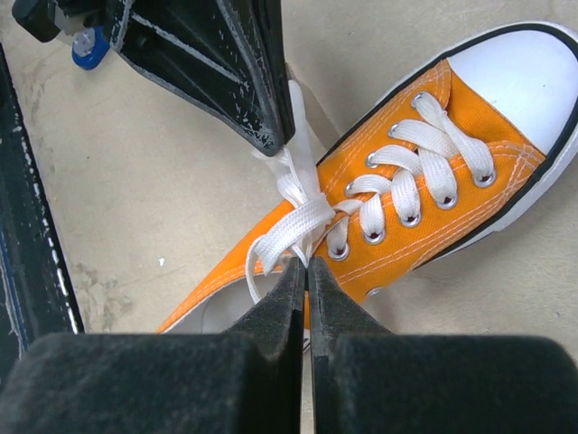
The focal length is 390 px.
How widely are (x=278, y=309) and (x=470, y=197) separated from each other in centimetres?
10.4

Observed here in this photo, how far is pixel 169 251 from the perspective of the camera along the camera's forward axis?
29.0 cm

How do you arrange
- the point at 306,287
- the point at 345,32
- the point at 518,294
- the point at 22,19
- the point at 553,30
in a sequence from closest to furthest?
1. the point at 306,287
2. the point at 553,30
3. the point at 518,294
4. the point at 345,32
5. the point at 22,19

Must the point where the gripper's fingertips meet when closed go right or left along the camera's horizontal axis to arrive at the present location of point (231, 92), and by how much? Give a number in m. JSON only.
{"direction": "left", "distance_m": 0.032}

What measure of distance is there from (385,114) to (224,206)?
0.130 meters

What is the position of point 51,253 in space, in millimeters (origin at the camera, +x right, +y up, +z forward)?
(-206, -32, 350)

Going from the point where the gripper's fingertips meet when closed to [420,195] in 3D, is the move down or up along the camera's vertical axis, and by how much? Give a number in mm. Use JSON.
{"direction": "up", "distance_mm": 26}

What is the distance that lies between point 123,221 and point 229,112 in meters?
0.178

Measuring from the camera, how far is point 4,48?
43.5 cm

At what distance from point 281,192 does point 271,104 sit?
0.038 m

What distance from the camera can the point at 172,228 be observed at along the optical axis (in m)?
0.291

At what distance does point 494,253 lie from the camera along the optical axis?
0.620ft

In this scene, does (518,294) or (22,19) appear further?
(22,19)

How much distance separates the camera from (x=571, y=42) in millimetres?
149

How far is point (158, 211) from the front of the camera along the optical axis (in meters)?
0.300

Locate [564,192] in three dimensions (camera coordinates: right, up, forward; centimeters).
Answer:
(13.1, 1.2, 17.8)

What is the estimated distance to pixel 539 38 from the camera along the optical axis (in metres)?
0.153

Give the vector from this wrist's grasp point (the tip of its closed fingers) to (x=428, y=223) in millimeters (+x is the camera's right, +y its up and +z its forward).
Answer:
(52, 15, 12)

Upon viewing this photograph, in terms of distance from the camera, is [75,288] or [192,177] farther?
[75,288]

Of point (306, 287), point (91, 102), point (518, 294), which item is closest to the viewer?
point (306, 287)

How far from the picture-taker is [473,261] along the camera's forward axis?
19.3 cm

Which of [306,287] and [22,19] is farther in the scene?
[22,19]

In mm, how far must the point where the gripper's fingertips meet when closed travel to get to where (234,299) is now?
69

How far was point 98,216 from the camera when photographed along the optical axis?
0.331 meters

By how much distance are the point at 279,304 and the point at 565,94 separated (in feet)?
0.455

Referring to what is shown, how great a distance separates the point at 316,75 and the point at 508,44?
0.389 ft

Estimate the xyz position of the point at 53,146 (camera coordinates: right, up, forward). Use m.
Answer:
(-0.216, 0.065, 0.372)
